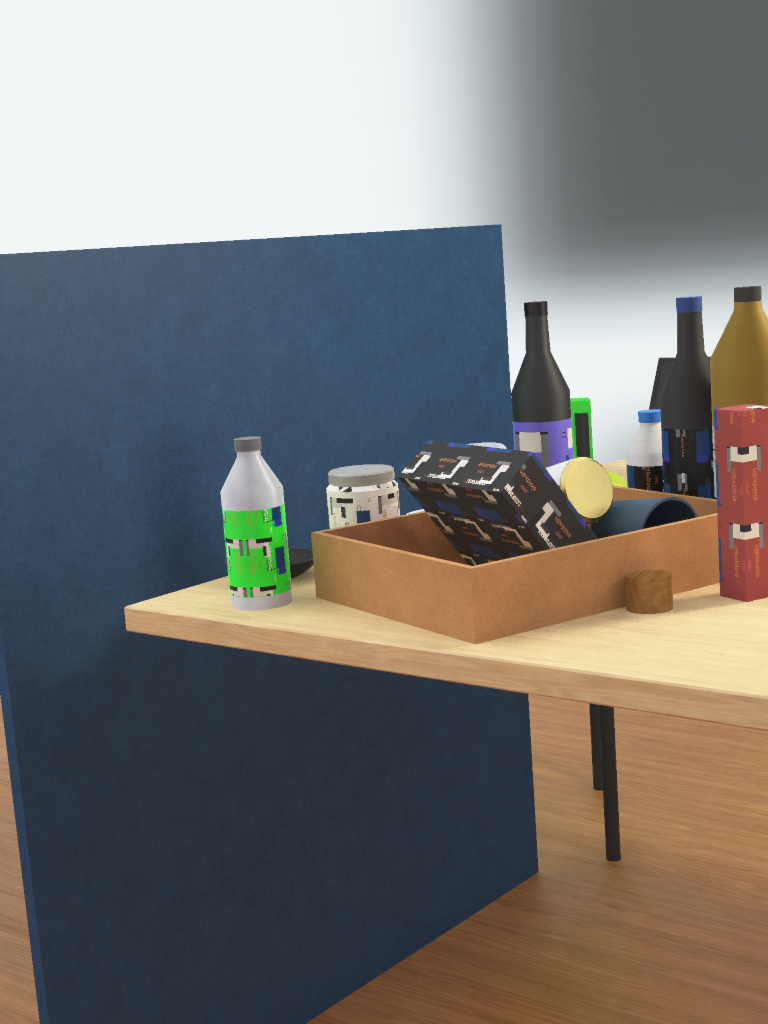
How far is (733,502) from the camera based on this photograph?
1539 millimetres

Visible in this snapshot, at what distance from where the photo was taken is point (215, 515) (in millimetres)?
2151

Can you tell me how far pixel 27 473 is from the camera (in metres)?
1.893

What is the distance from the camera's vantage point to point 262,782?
2257mm

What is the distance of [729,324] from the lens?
5.556ft

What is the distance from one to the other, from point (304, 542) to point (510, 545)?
2.348ft

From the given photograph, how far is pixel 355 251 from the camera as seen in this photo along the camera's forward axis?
235.6 centimetres

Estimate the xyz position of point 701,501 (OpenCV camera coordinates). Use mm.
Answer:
(363, -12, 1724)

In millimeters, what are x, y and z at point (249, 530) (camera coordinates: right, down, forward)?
(-147, 20, 1650)

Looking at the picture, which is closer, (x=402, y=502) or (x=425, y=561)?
(x=425, y=561)

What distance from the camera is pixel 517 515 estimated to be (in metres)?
1.557

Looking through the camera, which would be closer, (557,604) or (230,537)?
(557,604)

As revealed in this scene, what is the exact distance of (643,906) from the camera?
105.72 inches

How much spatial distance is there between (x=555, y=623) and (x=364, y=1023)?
1.101m

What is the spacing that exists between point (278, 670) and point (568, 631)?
86.8 centimetres

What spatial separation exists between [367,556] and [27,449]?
53.3 cm

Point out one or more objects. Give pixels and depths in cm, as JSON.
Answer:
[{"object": "box", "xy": [742, 500], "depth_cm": 152.6}]

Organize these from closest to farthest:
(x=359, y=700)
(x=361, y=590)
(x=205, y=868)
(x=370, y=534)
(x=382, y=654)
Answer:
(x=382, y=654), (x=361, y=590), (x=370, y=534), (x=205, y=868), (x=359, y=700)
